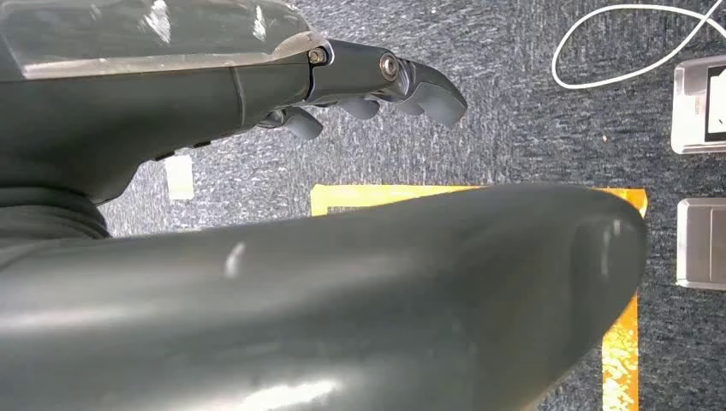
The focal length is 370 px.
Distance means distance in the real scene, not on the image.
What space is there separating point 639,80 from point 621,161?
0.111 metres

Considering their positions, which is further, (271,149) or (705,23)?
(271,149)

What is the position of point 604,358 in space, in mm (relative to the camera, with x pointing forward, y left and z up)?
(573, -376, -234)

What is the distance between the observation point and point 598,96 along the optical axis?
0.527m

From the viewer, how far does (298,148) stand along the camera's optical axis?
770 mm

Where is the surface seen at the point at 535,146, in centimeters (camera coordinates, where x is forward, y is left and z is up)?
(57.3, -26.6, 9.7)

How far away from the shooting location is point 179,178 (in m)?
0.945

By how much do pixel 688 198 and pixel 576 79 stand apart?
222 mm

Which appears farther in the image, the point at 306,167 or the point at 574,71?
the point at 306,167

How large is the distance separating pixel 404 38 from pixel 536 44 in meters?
0.214

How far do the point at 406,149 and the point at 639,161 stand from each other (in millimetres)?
350

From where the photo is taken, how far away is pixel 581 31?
52.3 centimetres

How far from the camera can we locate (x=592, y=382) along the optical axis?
1.918 ft

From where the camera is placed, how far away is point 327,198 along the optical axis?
29.79 inches

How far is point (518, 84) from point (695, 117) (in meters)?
0.228

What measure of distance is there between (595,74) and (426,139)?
265 mm

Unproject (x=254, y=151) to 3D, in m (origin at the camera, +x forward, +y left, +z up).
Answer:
(0.822, 0.246, 0.127)

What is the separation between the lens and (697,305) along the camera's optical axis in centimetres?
50.9

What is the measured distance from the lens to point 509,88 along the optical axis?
1.893ft

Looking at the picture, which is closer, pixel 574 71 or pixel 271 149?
pixel 574 71

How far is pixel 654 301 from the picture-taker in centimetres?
53.3
